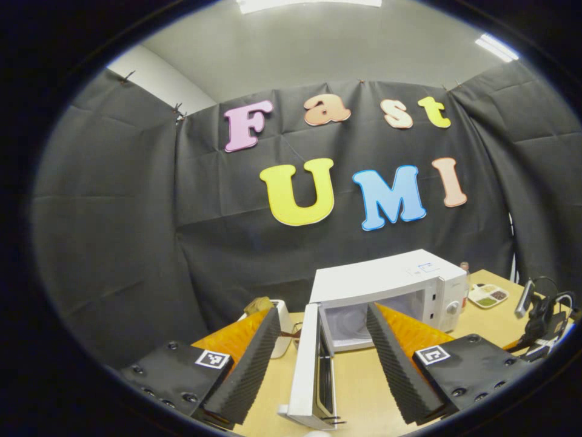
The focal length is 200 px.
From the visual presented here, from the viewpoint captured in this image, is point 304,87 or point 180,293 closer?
point 180,293

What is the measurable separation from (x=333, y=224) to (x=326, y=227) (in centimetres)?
3.7

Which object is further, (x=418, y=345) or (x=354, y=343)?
(x=354, y=343)

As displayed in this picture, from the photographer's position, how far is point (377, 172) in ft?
2.830

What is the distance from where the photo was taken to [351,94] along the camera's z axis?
0.915 m

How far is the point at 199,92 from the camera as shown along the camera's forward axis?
5.081ft

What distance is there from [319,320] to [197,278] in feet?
2.373

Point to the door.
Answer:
(309, 371)

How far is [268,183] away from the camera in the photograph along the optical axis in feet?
2.958

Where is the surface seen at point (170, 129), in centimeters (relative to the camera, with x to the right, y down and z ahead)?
(-75.8, -60.4, 89.3)

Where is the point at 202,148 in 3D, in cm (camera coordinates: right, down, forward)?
(-52.2, -45.0, 96.5)

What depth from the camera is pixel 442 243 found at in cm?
77.6

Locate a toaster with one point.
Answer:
(282, 315)

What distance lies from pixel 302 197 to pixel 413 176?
0.589 m

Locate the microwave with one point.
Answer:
(386, 283)

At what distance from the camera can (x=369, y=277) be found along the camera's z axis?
52.3cm

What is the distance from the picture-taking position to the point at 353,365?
38.5 cm

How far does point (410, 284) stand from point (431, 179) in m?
0.753

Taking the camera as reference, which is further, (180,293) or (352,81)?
(352,81)

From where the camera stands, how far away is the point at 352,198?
86.4cm
